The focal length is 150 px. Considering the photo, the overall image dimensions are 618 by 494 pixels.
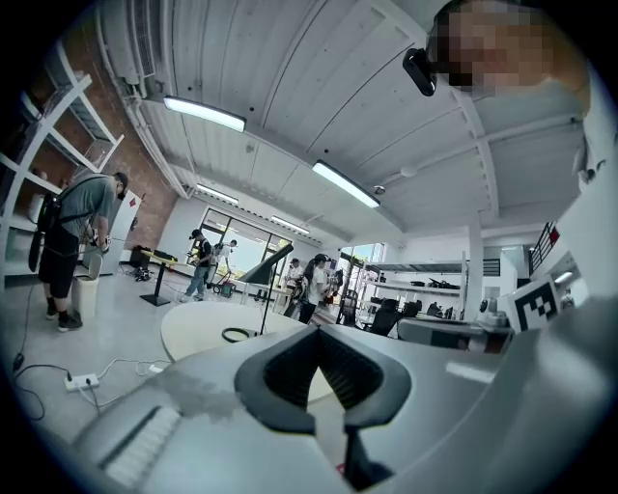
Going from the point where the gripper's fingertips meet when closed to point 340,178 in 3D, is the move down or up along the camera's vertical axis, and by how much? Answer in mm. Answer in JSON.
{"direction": "up", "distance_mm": 917}

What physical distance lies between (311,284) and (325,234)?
7.851 ft

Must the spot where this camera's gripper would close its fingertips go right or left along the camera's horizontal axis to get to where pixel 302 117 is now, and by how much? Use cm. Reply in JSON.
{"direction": "left", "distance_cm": 10.3}

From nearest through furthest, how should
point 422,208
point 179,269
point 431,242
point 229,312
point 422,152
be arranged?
1. point 229,312
2. point 422,152
3. point 422,208
4. point 179,269
5. point 431,242

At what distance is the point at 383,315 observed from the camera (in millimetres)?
1597

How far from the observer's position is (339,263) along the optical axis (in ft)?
15.564

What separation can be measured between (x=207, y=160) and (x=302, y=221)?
2.546 m

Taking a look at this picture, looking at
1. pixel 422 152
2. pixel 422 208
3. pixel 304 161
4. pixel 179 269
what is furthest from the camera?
pixel 179 269

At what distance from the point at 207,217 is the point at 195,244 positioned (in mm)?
906

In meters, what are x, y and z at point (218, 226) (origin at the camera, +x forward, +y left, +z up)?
(4.049, 2.871, 0.713)

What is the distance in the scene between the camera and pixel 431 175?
1426mm

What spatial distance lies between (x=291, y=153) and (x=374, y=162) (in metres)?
1.053

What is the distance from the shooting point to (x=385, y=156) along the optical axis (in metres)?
1.465

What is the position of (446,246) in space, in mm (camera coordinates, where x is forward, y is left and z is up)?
(4209, -4945, 99)

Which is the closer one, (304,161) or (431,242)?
(304,161)

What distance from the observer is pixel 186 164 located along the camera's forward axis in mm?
2383

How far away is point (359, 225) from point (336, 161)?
1894mm

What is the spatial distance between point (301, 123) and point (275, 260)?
164.4 centimetres

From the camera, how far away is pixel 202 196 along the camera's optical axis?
12.365 ft

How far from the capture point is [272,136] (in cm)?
152.8

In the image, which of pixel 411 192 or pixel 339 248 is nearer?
pixel 411 192

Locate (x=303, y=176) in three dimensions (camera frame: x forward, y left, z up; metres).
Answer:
(2.276, 0.129, 1.223)

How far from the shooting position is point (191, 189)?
3533mm

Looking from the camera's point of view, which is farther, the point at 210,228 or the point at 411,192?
the point at 210,228

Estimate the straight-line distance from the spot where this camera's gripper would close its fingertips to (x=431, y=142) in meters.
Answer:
1.938

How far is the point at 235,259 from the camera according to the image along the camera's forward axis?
416.2cm

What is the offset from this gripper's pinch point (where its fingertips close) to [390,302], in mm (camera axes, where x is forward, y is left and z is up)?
(1501, -967, -605)
